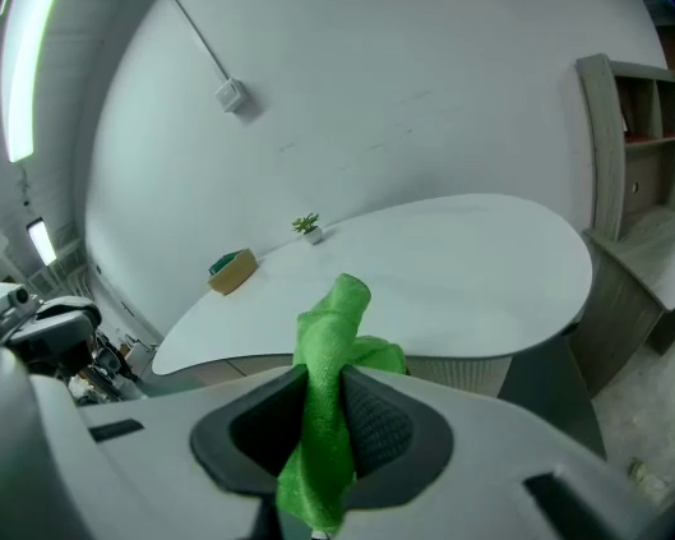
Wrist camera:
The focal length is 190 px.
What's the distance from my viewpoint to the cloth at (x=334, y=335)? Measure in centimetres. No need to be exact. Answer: 11 centimetres
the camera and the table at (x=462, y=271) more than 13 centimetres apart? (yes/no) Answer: Yes
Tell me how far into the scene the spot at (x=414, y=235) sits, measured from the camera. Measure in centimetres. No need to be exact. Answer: 37 centimetres
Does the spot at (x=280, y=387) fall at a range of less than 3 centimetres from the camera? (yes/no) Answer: No
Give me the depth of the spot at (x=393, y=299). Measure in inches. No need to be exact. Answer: 10 inches
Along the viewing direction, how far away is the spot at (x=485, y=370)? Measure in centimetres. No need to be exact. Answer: 14 centimetres
